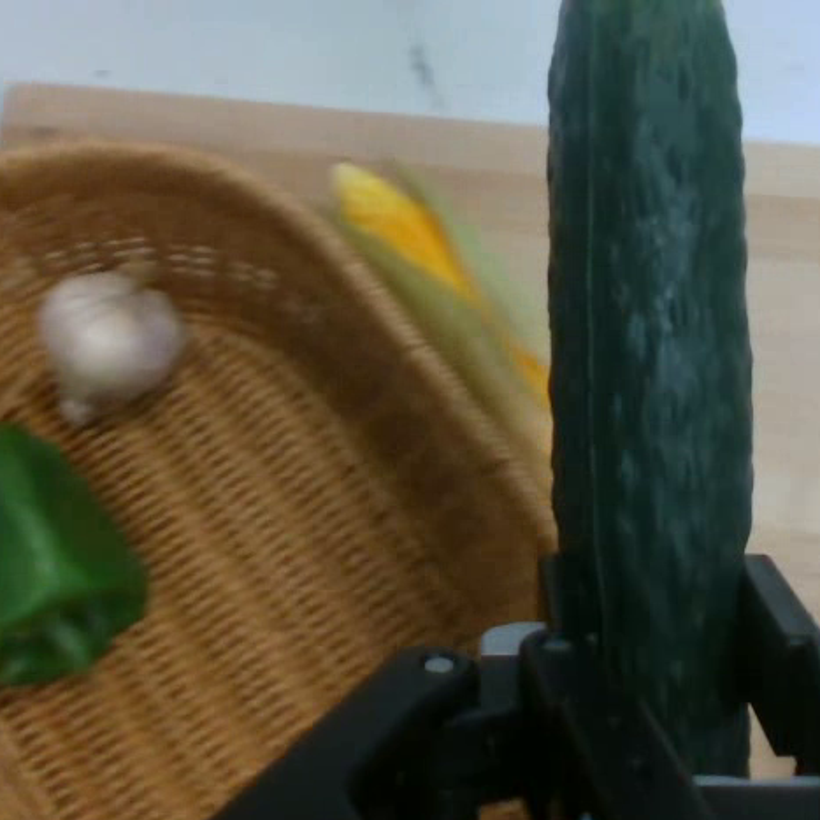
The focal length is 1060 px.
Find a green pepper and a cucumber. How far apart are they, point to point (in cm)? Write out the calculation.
Green pepper: pixel (34, 580), depth ≈ 33.7 cm
Cucumber: pixel (647, 271), depth ≈ 15.4 cm
Gap in the image plane ≈ 18.0 cm
Depth gap = 33.7 - 15.4 = 18.3 cm
Straight-line distance = √(gap in the image plane² + depth gap²) = √(18.0² + 18.3²) = 25.7 cm
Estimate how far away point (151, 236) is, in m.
0.39
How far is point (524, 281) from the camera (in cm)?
35.8
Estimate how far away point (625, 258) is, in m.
0.15
